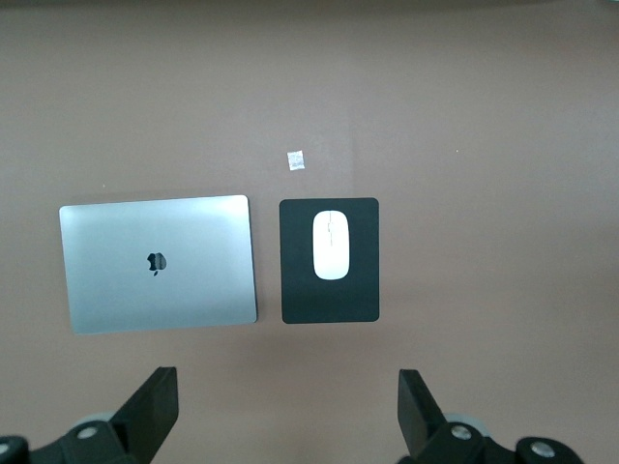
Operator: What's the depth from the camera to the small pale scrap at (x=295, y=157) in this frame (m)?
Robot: Approx. 0.609 m.
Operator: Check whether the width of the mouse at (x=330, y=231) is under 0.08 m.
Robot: Yes.
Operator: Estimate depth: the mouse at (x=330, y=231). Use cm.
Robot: Approx. 61.7 cm.
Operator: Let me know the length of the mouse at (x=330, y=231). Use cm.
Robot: Approx. 11.4 cm.
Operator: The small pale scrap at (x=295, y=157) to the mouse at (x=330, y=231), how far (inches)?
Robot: Approx. 5.3 in.
